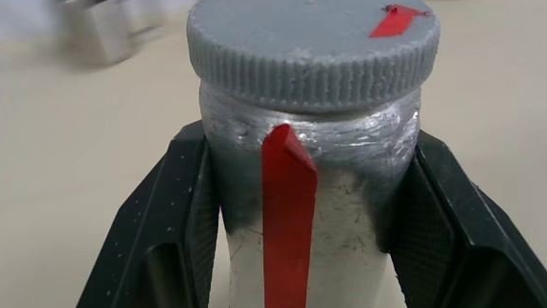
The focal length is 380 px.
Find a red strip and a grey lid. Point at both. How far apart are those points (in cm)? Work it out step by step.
Red strip: at (289, 173), depth ~ 6.2 cm
Grey lid: at (282, 43), depth ~ 6.1 cm
Difference in the image plane ~ 2.1 cm
Depth difference = 6.2 - 6.1 = 0.1 cm
Total distance = sqrt(difference in the image plane**2 + depth difference**2) = sqrt(2.1**2 + 0.1**2) = 2.1 cm
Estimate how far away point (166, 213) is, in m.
0.062
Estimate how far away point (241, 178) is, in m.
0.070
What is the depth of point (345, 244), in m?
0.071
